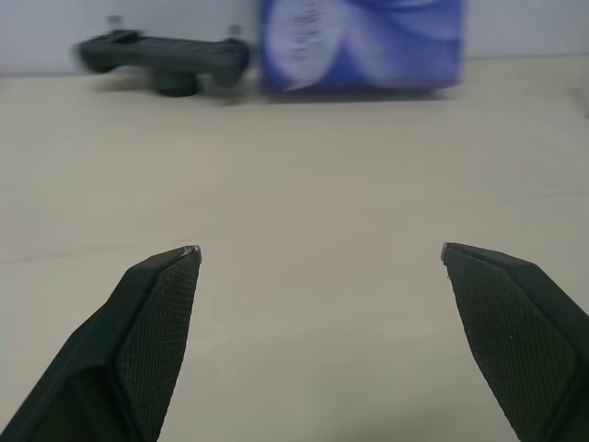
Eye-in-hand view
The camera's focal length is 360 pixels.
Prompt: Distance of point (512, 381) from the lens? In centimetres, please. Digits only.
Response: 7.1

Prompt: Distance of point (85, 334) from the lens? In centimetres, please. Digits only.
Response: 6.2

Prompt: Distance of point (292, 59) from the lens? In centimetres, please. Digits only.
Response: 37.4

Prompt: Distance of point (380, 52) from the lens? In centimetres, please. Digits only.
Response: 38.6

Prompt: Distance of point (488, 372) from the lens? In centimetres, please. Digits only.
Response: 8.0

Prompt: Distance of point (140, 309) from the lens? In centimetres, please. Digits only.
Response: 6.6

